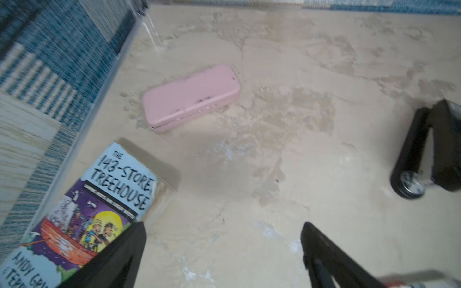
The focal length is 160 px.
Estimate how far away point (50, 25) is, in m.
0.276
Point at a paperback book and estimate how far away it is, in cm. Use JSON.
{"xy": [99, 200], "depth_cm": 21.7}
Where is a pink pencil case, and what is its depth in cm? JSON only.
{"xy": [191, 96], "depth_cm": 26.7}
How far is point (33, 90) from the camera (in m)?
0.264
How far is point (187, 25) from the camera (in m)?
0.384
